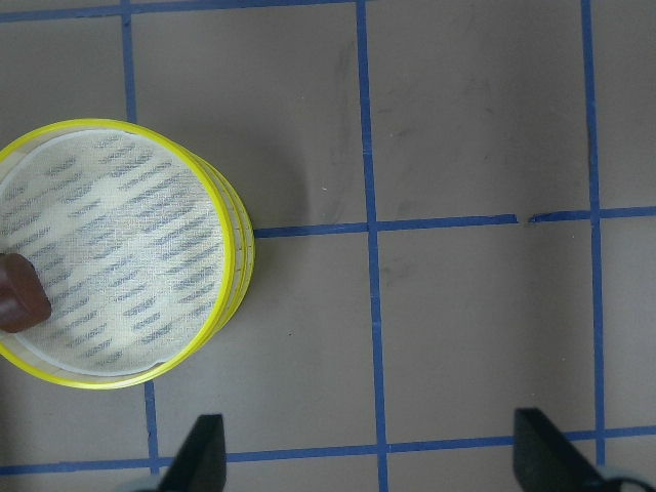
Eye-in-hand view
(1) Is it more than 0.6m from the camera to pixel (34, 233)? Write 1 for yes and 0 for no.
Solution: 0
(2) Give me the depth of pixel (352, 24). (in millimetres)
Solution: 488mm
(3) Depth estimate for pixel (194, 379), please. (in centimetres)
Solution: 50.6cm
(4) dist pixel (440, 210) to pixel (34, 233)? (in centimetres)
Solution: 38.2cm
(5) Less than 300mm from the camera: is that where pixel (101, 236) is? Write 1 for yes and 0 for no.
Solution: 0
